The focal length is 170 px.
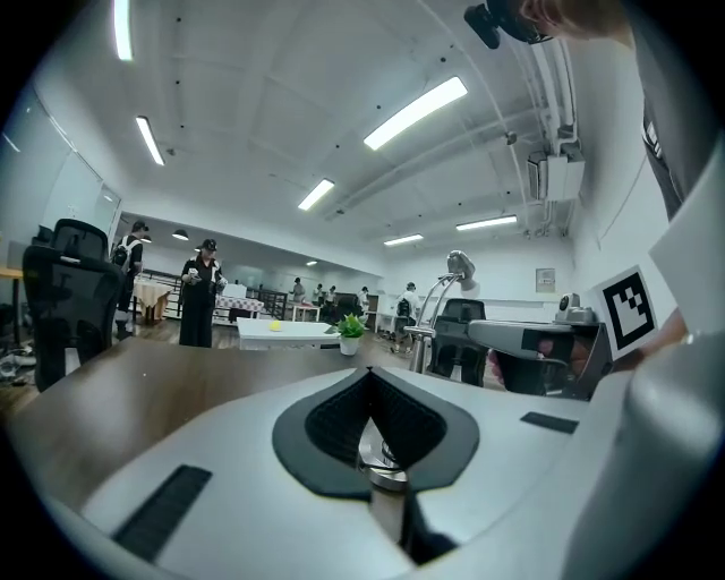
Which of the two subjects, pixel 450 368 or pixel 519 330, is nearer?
pixel 519 330

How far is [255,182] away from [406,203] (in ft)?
11.701

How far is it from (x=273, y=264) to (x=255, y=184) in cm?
247.8

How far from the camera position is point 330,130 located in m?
2.076

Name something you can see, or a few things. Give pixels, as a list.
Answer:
- lamp (438, 296)

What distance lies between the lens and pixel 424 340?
0.254 m

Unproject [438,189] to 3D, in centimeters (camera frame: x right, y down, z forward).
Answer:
(149.7, -196.9, 298.8)

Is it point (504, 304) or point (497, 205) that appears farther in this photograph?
point (504, 304)

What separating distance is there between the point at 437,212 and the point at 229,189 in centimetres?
490.6

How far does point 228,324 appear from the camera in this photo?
3689mm

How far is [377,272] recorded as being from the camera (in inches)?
227.27

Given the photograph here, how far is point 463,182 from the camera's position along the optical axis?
262.1 centimetres

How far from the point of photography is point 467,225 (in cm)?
300.5

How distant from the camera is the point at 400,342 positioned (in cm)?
375.7

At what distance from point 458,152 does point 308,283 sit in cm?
503.5

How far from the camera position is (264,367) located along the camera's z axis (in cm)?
57.3

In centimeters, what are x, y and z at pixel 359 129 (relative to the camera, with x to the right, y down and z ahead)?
(-6.6, -238.5, 202.6)

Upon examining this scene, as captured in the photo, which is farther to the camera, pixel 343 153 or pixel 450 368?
pixel 343 153
